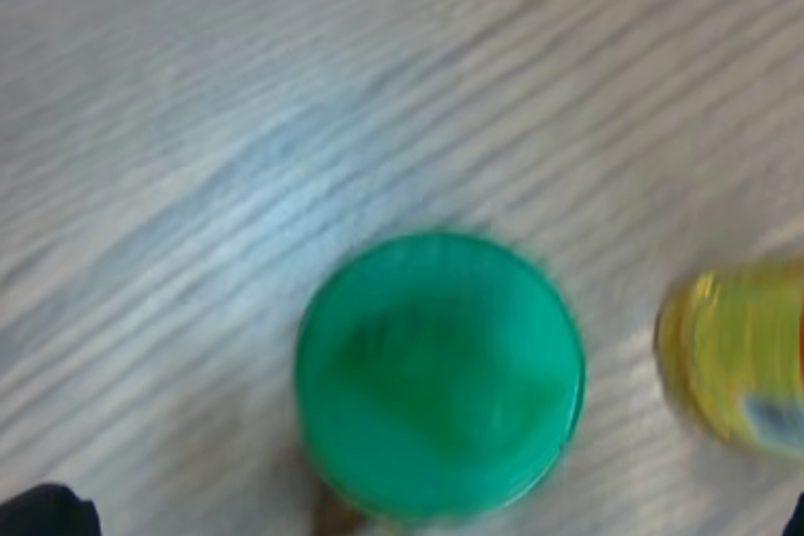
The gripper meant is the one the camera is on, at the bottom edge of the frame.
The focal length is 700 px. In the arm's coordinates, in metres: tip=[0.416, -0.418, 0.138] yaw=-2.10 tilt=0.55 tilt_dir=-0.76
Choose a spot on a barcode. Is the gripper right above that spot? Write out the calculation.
Barcode: at (781, 419)
Going straight down, the gripper lands at: (384, 456)
Offset right in the image: about 0.106 m
Offset up in the image: about 0.005 m
Image right, in the arm's axes = (cos(yaw), sin(yaw)) = (cos(-2.10), sin(-2.10)) = (-0.505, -0.863)
Image up, in the arm's axes = (-sin(yaw), cos(yaw)) = (0.863, -0.505)
Move = offset right * image right + offset up * image up = 0.106 * (-0.505, -0.863) + 0.005 * (0.863, -0.505) = (-0.049, -0.094) m
New position = tip + move = (0.416, -0.418) + (-0.049, -0.094) = (0.367, -0.512) m
Length of the move = sqrt((-0.049)^2 + (-0.094)^2) = 0.106 m
Lined up (within 0.02 m)? 0.106 >= 0.02, so no
